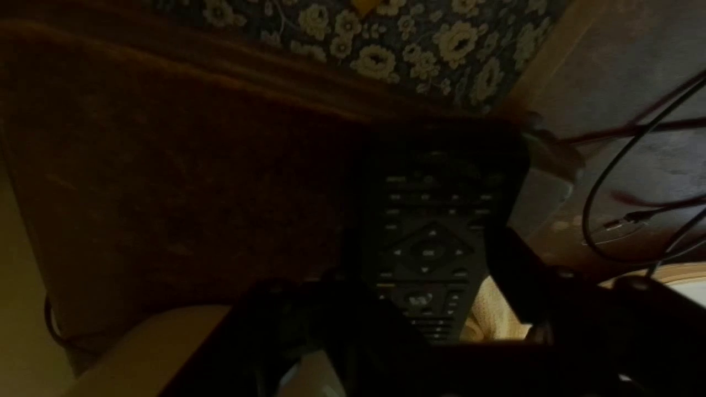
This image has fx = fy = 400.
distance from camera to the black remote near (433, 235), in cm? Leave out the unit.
15.1
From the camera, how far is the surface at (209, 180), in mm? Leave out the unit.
163
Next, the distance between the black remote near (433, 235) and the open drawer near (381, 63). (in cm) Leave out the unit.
10.6
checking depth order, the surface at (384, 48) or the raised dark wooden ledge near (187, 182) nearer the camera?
raised dark wooden ledge near (187, 182)
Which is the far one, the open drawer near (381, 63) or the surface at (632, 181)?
surface at (632, 181)
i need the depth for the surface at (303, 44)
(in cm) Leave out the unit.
20.1
